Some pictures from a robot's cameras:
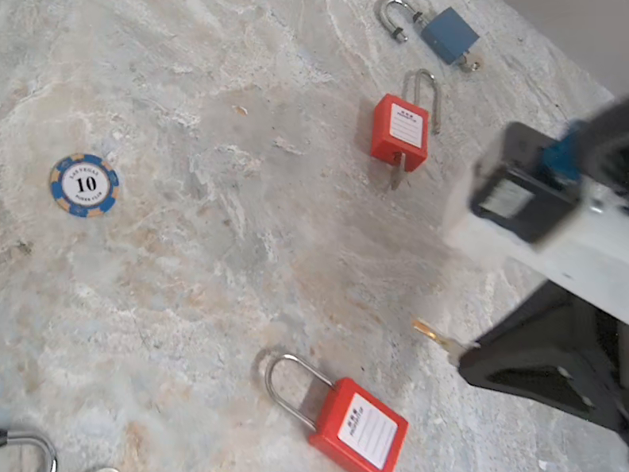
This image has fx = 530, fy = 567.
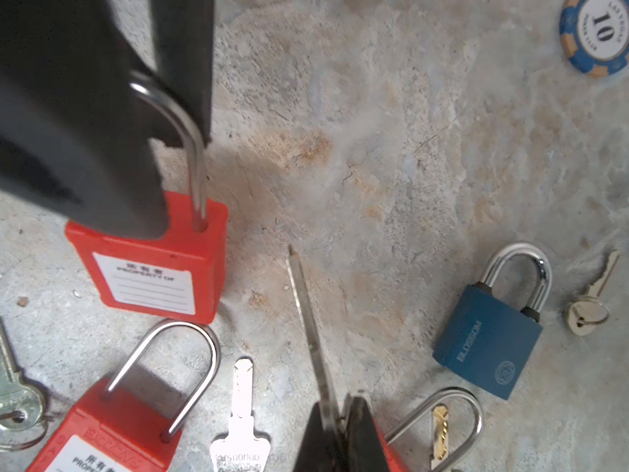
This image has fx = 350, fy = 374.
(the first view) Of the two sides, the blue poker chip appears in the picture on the left.
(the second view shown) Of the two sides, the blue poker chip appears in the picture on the right.
